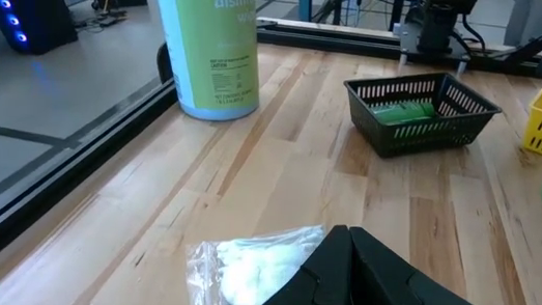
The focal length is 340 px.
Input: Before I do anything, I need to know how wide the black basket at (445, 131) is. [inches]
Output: 6.6
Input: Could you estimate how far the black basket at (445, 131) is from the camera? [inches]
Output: 15.1
